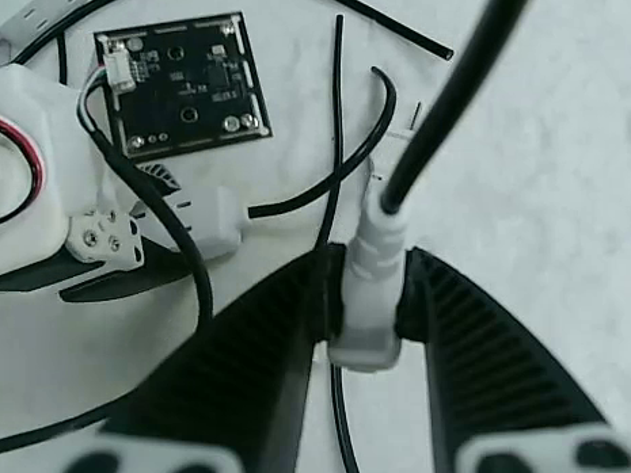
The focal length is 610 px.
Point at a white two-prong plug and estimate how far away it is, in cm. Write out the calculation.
Location: (372, 301)
Opposite edges: (342, 276), (403, 280)
Size in the image = √((403 - 342)² + (280 - 276)²) = 61 px
Physical size ≈ 1.3 cm
Distance from the camera = focal length · physical size / size in the image = 610 · 1.3 / 61 = 13.0 cm
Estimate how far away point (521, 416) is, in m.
0.087
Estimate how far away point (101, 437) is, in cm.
7.9
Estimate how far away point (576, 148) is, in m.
0.267
